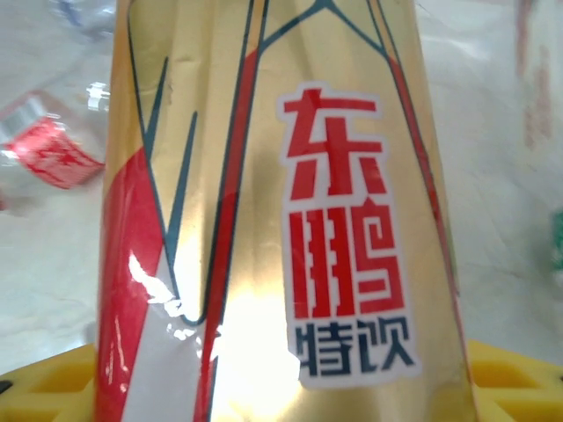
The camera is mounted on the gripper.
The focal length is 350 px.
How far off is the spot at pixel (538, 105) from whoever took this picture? 15.3 centimetres
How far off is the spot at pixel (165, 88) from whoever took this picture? 6.5 centimetres
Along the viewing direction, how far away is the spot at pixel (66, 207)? 25.0 centimetres
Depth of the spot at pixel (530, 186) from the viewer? 18.7 centimetres
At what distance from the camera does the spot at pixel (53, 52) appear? 32.7 centimetres
